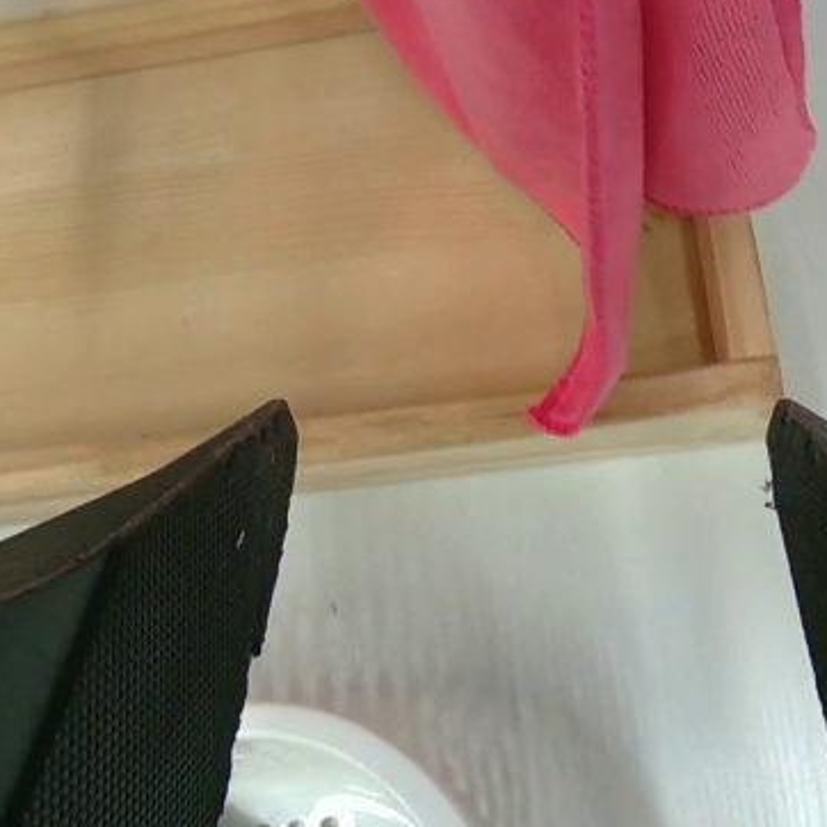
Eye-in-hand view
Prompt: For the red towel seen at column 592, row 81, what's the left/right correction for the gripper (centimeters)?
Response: right by 1.2

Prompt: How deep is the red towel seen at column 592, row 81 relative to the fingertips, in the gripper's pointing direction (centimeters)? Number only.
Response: 5.0

